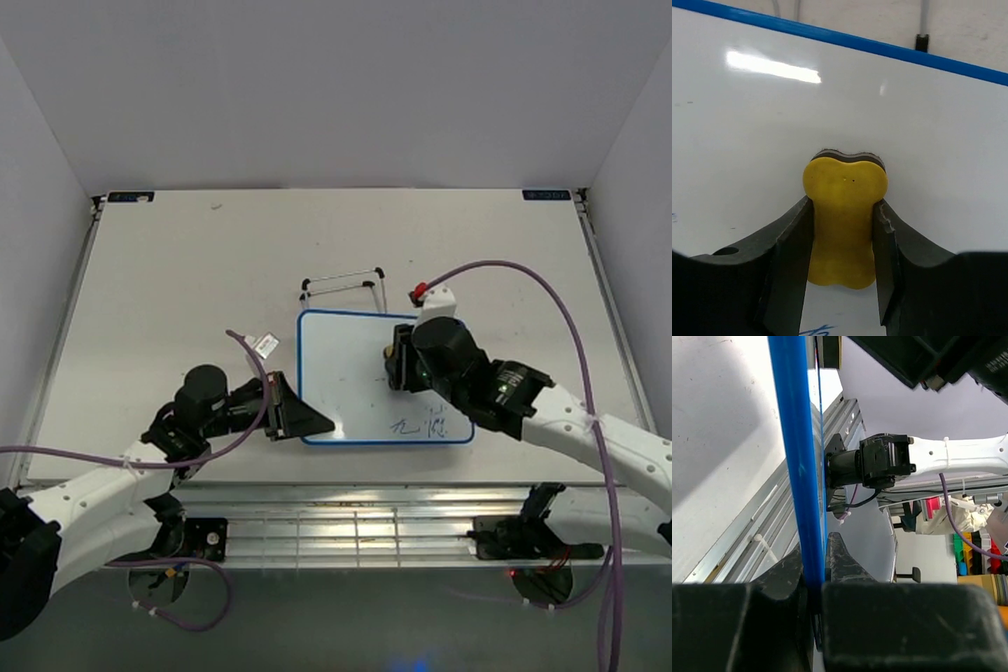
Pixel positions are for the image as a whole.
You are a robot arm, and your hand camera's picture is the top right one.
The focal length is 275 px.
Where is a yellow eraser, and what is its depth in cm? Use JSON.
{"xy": [844, 210], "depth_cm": 13.0}
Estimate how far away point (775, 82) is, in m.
0.145
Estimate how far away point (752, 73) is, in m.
0.143
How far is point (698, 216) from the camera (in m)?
0.160
